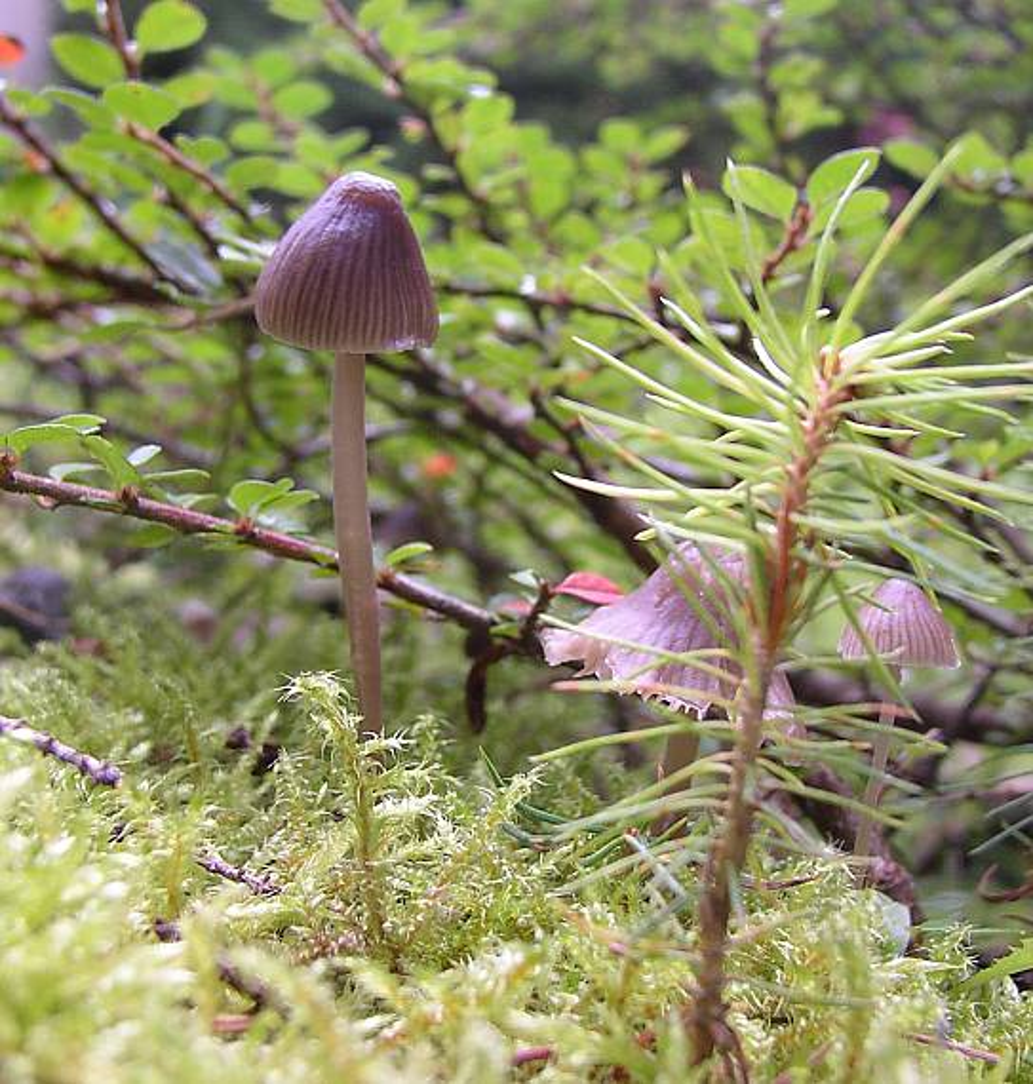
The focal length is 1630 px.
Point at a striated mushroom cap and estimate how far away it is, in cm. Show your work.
Location: (661, 634)
Opposite edges: (550, 664), (733, 603)
Apparent size = sqrt((733 - 550)**2 + (664 - 603)**2) = 193 px
Real size ~ 1.8 cm
Distance = focal length * real size / apparent size = 1630 * 1.8 / 193 = 15.2 cm
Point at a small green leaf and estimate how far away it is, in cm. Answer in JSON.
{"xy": [141, 103], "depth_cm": 19.9}
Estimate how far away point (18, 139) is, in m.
0.239
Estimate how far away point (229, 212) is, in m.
0.230
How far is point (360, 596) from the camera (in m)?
0.175
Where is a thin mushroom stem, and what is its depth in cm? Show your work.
Location: (354, 533)
Opposite edges: (343, 354), (370, 731)
Apparent size = sqrt((370 - 343)**2 + (731 - 354)**2) = 378 px
Real size ~ 4.0 cm
Distance = focal length * real size / apparent size = 1630 * 4.0 / 378 = 17.2 cm
